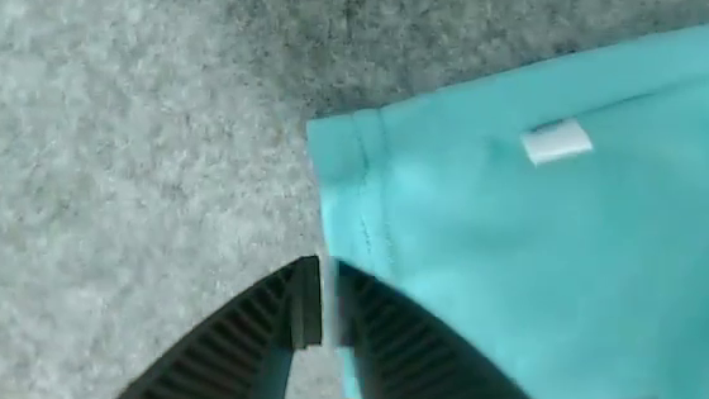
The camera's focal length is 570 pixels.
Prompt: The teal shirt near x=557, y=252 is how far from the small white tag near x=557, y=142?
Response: around 1.1 inches

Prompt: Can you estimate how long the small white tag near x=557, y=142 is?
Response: around 0.6 inches

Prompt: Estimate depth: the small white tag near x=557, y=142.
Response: around 5.5 inches

